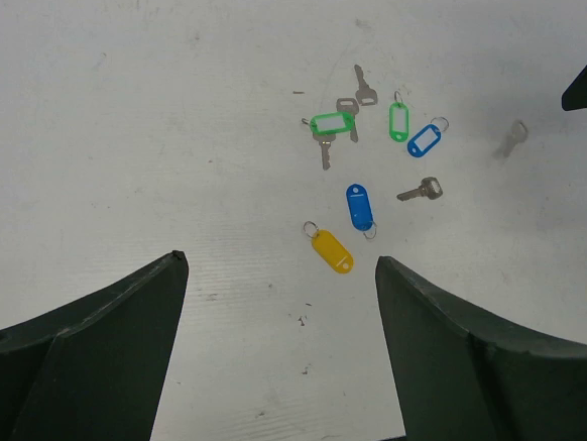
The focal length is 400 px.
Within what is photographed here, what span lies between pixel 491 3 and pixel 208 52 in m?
0.379

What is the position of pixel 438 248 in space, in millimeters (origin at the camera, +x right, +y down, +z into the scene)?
(146, 29, 401)

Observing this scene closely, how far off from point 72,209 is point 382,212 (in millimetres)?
293

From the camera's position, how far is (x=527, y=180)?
0.444m

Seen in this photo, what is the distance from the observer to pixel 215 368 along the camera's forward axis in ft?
1.099

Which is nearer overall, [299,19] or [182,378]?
[182,378]

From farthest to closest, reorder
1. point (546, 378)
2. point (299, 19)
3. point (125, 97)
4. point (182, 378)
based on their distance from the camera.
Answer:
point (299, 19)
point (125, 97)
point (182, 378)
point (546, 378)

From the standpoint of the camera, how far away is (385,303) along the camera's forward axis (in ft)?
0.442

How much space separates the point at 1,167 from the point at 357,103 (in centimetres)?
35.2

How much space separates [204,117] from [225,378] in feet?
0.812

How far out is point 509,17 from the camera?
0.513m

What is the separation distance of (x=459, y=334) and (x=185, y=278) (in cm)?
10.4

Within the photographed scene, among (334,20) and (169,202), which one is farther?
(334,20)

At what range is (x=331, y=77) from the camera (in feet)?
1.436

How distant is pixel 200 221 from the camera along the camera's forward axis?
0.368 metres

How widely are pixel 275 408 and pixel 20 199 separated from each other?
0.287m

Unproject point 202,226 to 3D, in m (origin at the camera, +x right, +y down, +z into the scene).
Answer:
(-0.084, 0.006, 0.367)

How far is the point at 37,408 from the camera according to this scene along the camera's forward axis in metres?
0.066

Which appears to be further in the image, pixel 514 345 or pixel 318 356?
pixel 318 356

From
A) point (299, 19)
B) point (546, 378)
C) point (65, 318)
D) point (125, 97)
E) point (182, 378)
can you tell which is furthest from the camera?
point (299, 19)

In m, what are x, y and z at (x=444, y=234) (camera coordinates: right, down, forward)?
(0.155, 0.015, 0.407)

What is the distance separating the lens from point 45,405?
6.8 cm

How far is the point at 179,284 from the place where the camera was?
143mm
